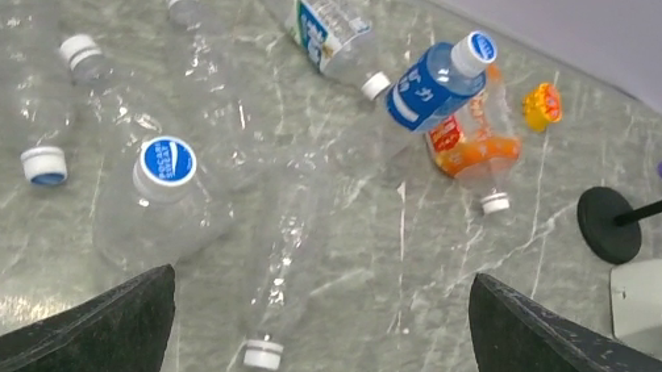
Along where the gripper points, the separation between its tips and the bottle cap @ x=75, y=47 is 31.0 cm.
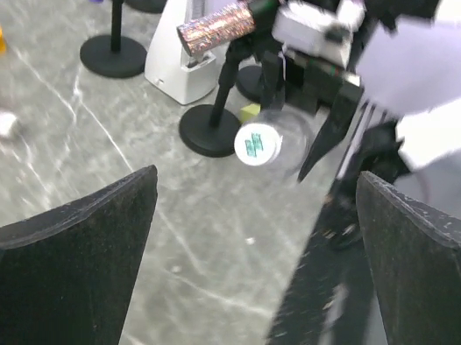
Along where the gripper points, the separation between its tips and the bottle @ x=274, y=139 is 7.1 cm.
